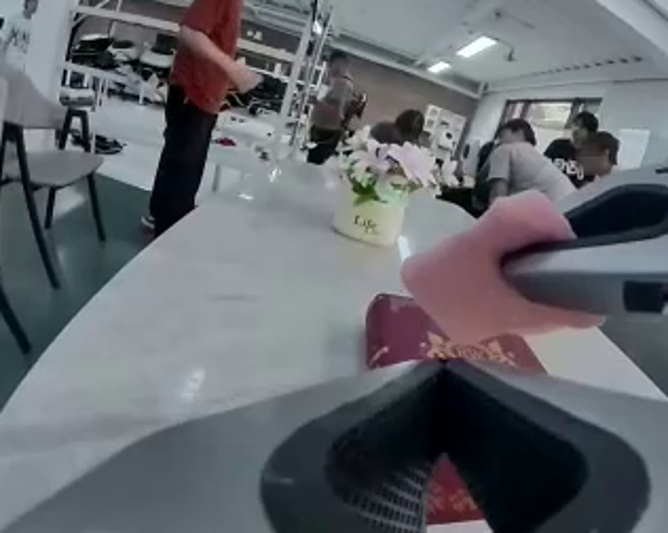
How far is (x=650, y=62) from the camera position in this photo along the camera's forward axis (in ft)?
5.837

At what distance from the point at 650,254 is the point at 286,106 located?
217.1 centimetres

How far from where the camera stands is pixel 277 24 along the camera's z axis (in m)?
4.690

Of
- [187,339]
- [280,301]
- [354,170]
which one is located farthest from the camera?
[354,170]

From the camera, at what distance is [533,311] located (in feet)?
0.505

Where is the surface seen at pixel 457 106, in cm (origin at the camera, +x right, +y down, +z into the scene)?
(181.5, -245.7, 423.8)

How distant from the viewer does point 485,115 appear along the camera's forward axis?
4.092 metres

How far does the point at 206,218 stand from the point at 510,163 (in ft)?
4.400

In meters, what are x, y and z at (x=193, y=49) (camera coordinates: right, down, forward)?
(-0.636, -0.845, 1.156)

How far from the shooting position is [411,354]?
0.851ft

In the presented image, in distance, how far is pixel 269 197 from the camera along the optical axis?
2.137ft

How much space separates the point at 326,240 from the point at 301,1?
2.192 meters

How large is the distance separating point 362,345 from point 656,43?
10.460 feet

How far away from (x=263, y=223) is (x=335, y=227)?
124 mm

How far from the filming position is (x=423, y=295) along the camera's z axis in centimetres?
18.1

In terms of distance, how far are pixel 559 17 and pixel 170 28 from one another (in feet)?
11.478

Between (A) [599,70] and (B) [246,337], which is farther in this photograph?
(A) [599,70]

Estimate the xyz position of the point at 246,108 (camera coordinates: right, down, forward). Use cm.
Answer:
(-61.2, -98.4, 196.8)

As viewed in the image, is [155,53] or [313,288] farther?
[155,53]

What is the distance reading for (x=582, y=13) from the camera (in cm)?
151.1

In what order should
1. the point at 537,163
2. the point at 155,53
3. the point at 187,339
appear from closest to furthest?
the point at 187,339, the point at 537,163, the point at 155,53

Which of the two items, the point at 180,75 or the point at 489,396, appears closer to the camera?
the point at 489,396

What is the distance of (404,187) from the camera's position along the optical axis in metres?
0.509
